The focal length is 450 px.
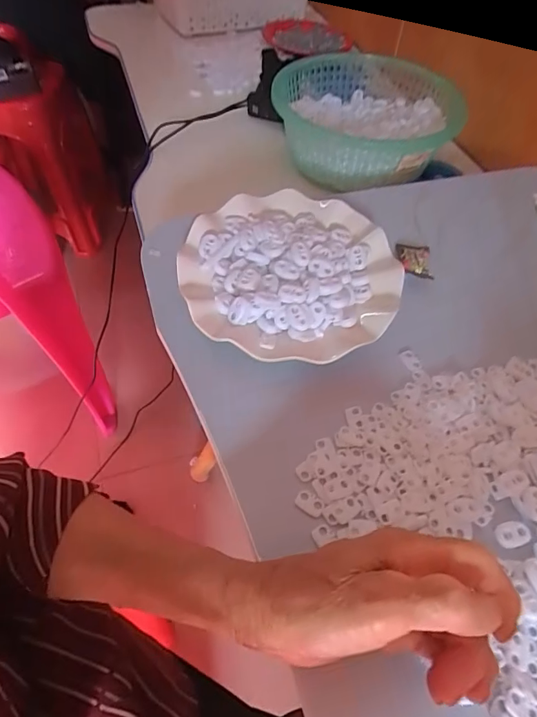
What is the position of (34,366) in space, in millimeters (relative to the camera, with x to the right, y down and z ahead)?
(-636, 22, 1226)

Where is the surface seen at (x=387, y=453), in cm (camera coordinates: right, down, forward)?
(8.1, 6.5, 30.8)

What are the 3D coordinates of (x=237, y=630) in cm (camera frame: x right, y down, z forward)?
(-1.5, 13.5, 22.3)

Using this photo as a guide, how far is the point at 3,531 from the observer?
0.265m

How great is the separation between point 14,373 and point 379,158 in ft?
3.716

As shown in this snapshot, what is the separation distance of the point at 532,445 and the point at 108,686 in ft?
1.120

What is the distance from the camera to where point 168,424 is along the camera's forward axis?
1.150 m

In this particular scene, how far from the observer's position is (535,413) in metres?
0.323

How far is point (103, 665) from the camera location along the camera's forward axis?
0.326m

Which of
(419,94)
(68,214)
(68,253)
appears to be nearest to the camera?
(419,94)

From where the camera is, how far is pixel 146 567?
25.1cm

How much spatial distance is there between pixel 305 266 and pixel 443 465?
18.1 centimetres

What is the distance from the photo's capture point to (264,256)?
1.219 feet

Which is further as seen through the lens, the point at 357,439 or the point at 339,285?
the point at 339,285

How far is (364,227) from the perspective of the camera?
39.9 cm

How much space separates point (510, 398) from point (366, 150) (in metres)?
0.320

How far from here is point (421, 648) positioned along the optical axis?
0.236 meters

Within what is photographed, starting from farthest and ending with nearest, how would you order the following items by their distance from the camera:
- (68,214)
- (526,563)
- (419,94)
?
(68,214), (419,94), (526,563)

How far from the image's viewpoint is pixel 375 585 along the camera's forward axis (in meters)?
0.201

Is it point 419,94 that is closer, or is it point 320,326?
point 320,326

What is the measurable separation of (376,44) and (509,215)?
1.826 feet

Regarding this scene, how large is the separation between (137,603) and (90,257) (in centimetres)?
139.0

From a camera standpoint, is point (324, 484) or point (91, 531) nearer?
point (91, 531)
